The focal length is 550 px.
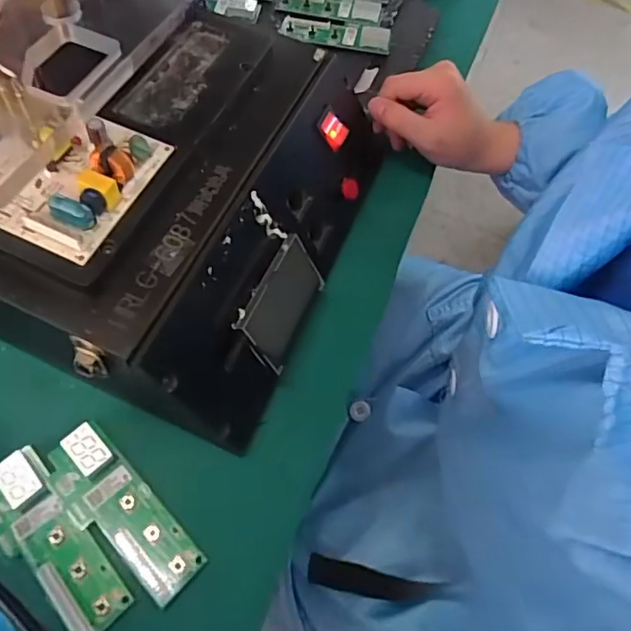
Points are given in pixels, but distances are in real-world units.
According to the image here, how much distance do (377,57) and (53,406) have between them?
0.381m

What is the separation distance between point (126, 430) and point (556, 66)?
192.2cm

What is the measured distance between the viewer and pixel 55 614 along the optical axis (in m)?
0.287

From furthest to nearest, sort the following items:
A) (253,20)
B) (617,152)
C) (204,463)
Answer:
1. (253,20)
2. (204,463)
3. (617,152)

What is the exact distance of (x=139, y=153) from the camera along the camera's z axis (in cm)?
29.1

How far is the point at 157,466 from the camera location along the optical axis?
1.097ft

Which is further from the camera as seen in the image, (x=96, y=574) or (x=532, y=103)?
(x=532, y=103)

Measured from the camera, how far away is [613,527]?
0.558 feet

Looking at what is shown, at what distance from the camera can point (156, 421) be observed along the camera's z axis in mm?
340

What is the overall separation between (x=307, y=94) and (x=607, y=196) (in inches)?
8.01

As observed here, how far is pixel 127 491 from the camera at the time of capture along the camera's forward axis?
0.313 meters

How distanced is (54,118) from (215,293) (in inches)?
5.28

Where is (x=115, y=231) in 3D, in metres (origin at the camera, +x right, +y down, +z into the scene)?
(-0.106, -0.045, 0.282)

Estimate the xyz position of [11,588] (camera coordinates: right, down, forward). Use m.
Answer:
(-0.151, 0.133, 0.286)

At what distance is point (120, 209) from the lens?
0.283 metres

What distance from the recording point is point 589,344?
0.199 metres

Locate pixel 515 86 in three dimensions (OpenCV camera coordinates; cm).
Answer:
(65.2, -75.2, 174.9)

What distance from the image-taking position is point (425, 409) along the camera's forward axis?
1.788 ft

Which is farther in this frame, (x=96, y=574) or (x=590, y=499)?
(x=96, y=574)

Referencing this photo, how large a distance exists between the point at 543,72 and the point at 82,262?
1.925 meters

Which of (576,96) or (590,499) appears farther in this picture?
(576,96)

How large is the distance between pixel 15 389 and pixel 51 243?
11.2cm

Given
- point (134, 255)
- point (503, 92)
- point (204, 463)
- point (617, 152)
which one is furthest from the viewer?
point (503, 92)
